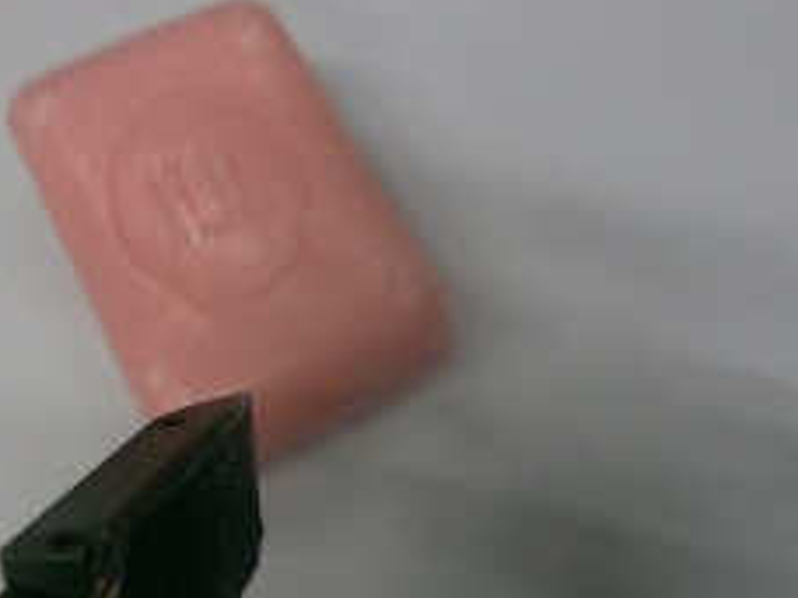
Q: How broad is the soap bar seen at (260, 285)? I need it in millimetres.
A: 50 mm
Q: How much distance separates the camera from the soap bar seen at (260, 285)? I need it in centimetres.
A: 12.1 cm
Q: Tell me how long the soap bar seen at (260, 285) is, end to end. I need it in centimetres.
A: 7.6 cm
